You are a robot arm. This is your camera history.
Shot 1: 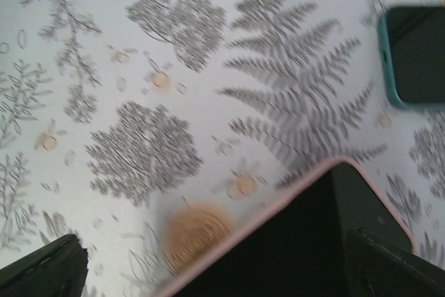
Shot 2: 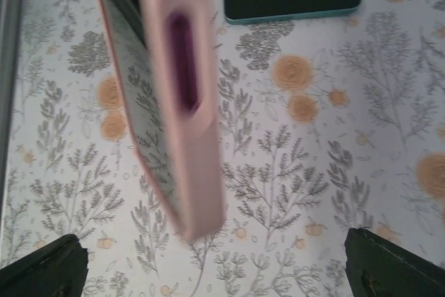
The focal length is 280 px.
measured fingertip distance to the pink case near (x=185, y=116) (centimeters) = 5.8
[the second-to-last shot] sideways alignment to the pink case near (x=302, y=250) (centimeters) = 4.8 right
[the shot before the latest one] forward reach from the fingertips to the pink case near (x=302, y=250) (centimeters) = 4.2
